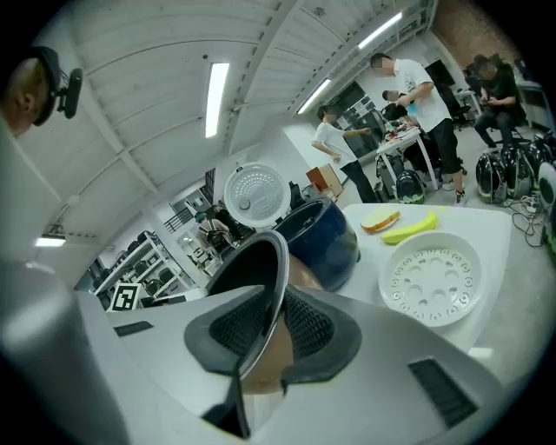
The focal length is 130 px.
range to the surface at (208, 166) (cm): 298
range to the surface at (298, 131) (cm): 329
range to the surface at (156, 229) (cm): 226
range to the surface at (183, 168) (cm): 263
range to the surface at (161, 240) (cm): 226
range to the surface at (273, 134) (cm): 332
